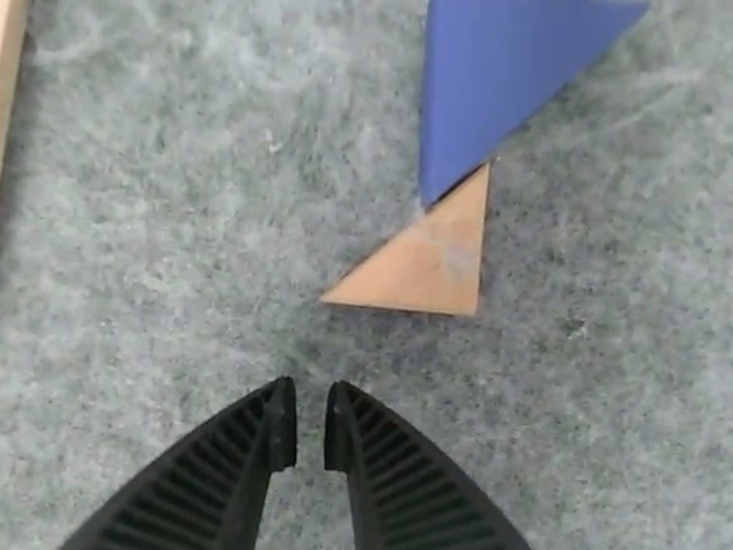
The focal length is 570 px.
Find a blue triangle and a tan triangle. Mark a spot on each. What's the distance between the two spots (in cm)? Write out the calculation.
Blue triangle: at (491, 77), depth ≈ 12.7 cm
Tan triangle: at (427, 262), depth ≈ 12.8 cm
Gap in the image plane ≈ 4.3 cm
Depth gap = 12.8 - 12.7 = 0.1 cm
Straight-line distance = √(gap in the image plane² + depth gap²) = √(4.3² + 0.1²) = 4.3 cm
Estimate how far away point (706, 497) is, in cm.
15.1
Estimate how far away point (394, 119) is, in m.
0.134
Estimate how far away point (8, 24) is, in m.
0.117
